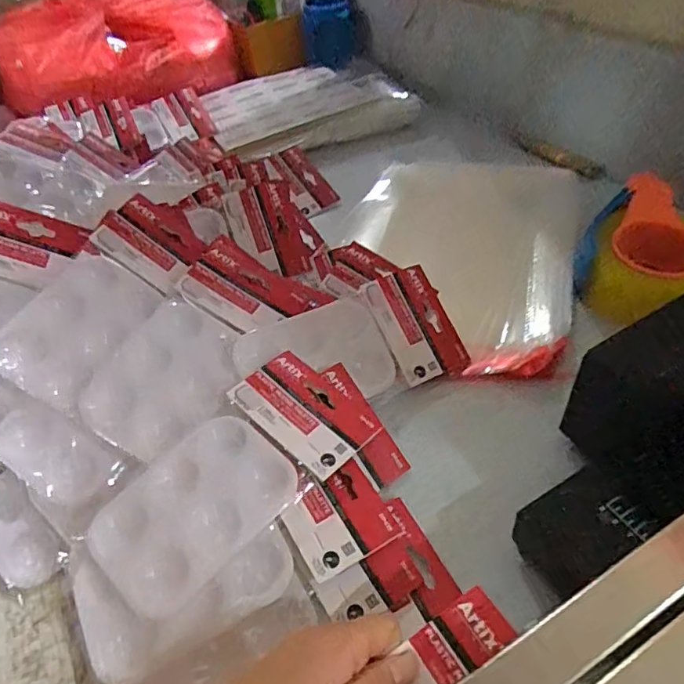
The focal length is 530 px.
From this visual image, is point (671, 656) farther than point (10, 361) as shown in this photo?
No

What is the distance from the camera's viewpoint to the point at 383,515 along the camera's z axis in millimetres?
353

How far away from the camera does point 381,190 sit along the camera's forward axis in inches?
26.04

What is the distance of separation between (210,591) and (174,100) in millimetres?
682

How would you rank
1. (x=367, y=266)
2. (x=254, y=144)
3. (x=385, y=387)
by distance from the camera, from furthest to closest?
(x=254, y=144)
(x=367, y=266)
(x=385, y=387)

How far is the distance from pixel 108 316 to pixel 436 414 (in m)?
0.276

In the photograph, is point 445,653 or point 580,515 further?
point 580,515

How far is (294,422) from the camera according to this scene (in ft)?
1.261

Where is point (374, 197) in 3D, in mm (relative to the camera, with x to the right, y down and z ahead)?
(41, -178, 658)

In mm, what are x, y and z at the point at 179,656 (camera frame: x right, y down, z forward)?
(-91, 176, 299)

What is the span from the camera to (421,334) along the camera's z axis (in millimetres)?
467

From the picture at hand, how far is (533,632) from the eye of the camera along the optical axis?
243mm

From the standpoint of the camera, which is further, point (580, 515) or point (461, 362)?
point (461, 362)

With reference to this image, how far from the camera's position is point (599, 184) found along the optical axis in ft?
2.133

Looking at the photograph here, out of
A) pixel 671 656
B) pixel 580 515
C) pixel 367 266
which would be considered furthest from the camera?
pixel 367 266

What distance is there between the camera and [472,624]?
0.272 meters

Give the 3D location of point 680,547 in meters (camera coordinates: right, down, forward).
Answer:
(0.164, 0.099, 0.257)

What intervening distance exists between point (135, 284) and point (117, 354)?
7.4cm

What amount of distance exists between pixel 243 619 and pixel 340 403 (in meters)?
0.160

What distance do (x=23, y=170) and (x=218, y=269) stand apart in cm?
29.8

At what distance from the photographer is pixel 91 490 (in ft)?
1.242

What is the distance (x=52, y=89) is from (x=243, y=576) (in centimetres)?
79.7

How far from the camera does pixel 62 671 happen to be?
34.4 cm
